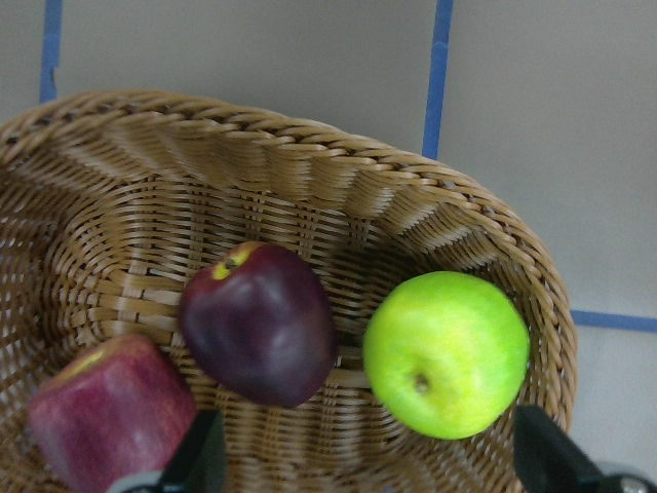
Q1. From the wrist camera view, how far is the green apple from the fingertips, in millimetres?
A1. roughly 77 mm

